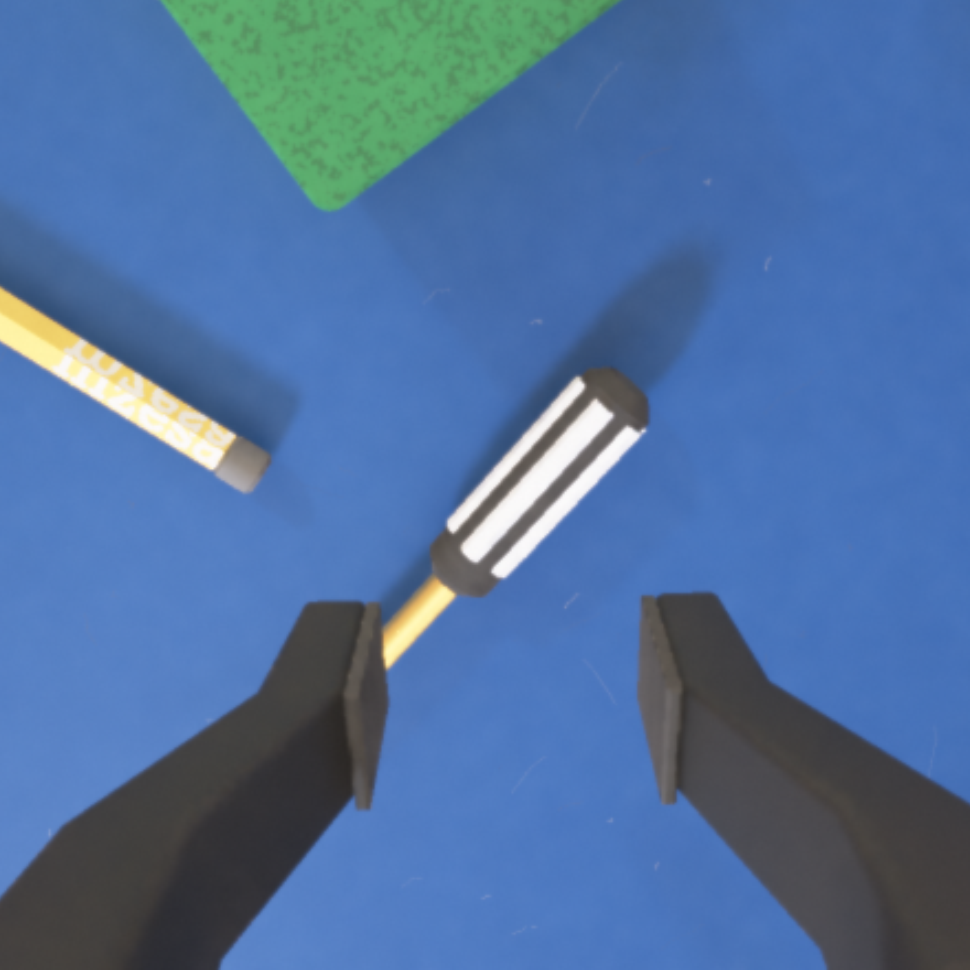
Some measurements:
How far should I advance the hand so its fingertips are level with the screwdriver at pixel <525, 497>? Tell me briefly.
4.0 cm.
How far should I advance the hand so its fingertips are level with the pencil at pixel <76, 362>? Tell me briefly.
4.8 cm.
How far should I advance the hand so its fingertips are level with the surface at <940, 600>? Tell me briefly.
5.7 cm.
